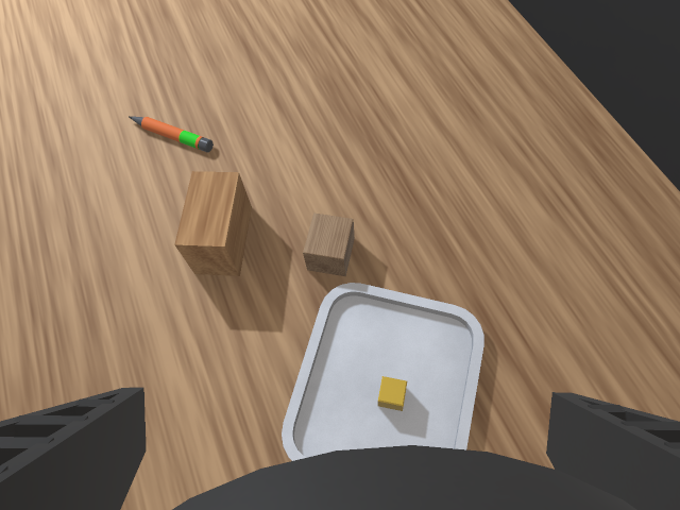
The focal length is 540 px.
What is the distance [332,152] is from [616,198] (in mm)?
261

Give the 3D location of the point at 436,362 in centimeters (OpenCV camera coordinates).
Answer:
(7.4, 8.3, 41.9)

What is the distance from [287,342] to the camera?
437 mm

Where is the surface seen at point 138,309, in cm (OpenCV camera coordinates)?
(-17.0, 4.6, 45.8)

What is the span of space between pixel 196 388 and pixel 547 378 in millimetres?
271

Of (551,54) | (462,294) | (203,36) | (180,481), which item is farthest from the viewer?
(203,36)

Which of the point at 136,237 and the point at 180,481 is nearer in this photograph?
the point at 180,481

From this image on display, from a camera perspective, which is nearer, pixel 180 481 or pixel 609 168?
pixel 180 481

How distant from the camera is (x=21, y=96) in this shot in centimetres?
58.1

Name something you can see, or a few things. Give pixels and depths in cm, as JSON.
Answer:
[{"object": "block", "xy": [328, 244], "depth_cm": 43.8}, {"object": "marker", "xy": [174, 133], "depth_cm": 52.9}, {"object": "tray", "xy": [373, 350], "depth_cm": 42.7}, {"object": "cube", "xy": [392, 393], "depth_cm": 39.2}]

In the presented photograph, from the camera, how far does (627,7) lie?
0.706 m

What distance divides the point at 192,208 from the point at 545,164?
31.9 centimetres

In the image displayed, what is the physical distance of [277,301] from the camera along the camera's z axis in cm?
45.4

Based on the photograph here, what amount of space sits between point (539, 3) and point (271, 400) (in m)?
0.776

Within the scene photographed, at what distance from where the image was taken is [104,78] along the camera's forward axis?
0.587 meters

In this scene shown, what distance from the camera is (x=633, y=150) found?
504mm

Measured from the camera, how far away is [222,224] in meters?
0.429

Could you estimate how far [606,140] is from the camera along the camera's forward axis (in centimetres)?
51.0
